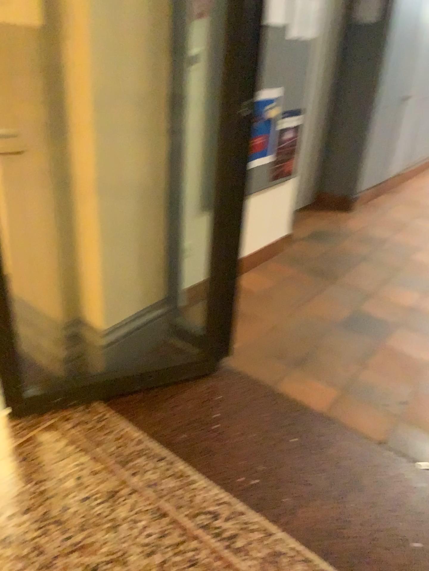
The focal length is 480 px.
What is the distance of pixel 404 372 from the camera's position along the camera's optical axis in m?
2.30

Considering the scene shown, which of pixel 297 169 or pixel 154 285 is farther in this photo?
pixel 297 169

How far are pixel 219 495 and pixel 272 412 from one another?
471mm

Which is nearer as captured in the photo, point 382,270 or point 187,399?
point 187,399

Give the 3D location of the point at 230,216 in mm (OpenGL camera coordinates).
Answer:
(65, 249, -1883)

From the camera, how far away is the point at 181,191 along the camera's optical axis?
1769 mm

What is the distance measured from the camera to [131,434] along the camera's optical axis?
1.84 metres

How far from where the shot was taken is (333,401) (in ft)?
6.83

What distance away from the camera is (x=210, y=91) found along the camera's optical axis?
1.65 m

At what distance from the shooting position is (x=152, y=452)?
177cm

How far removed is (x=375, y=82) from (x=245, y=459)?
3.46m

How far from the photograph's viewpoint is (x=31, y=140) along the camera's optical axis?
6.01 ft

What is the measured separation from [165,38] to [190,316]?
4.17ft

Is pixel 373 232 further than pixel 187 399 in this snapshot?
Yes

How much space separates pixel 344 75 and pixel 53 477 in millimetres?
3843

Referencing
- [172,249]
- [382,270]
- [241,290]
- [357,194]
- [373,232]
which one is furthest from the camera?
[357,194]

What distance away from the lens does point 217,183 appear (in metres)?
1.77

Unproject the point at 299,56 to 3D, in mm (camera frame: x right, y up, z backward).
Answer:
(504, 1316, -2801)

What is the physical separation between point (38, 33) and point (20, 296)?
113 centimetres

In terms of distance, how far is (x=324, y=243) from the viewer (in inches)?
145

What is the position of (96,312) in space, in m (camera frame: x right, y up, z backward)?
(-0.51, -0.14, -2.06)

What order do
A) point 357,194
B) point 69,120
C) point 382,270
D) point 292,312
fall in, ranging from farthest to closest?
point 357,194 → point 382,270 → point 292,312 → point 69,120

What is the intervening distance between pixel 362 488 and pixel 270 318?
3.68 feet
